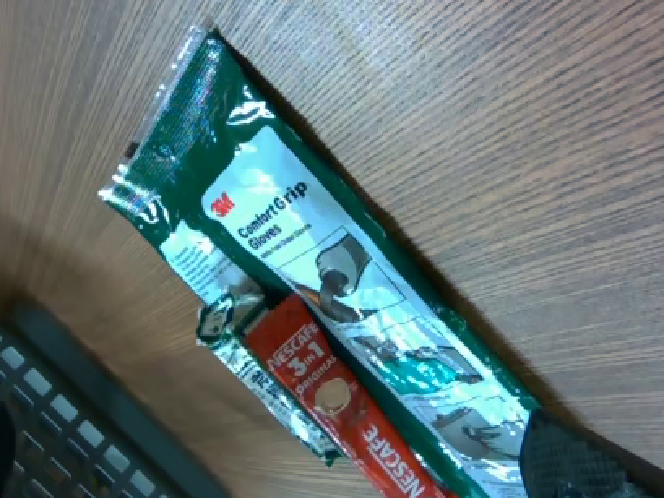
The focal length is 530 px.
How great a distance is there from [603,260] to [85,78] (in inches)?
9.05

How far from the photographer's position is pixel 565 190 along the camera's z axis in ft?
0.54

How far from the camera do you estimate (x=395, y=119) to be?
0.581 feet

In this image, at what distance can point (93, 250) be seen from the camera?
35.3cm

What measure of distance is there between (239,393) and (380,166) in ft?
0.80

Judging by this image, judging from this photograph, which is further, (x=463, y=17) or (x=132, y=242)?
(x=132, y=242)

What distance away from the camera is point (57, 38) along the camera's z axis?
232 millimetres

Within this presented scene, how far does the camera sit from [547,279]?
0.621ft

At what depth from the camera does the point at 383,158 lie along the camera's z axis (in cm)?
18.9

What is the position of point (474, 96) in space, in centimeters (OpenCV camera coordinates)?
(4.1, -4.5, 16.0)

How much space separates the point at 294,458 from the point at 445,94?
321mm

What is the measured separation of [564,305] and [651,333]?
2.6 cm

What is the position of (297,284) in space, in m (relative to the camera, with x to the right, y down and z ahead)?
(-0.016, 0.016, 0.237)

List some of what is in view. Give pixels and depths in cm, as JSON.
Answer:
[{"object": "packet", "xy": [306, 257], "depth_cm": 22.2}, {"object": "stick", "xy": [346, 419], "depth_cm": 25.5}]

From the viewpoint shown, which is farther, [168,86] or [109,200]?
[109,200]

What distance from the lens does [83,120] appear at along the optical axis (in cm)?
26.2

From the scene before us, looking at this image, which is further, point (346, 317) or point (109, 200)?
point (109, 200)

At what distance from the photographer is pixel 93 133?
0.870 feet
